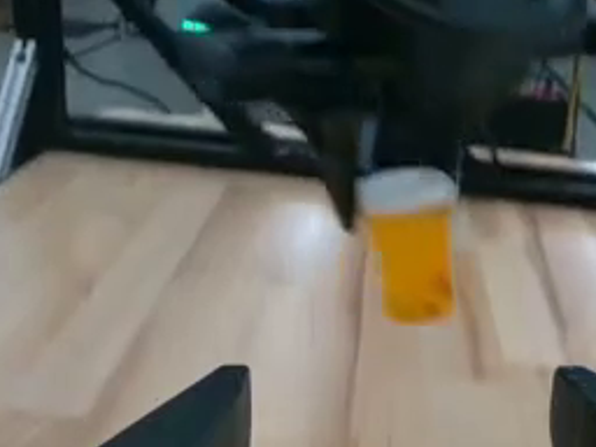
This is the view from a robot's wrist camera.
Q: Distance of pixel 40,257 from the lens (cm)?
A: 56.3
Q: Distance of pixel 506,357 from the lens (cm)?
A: 47.7
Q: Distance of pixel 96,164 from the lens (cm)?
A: 75.8
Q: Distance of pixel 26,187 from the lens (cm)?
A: 68.6
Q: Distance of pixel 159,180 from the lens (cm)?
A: 72.4
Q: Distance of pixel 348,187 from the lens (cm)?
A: 35.5
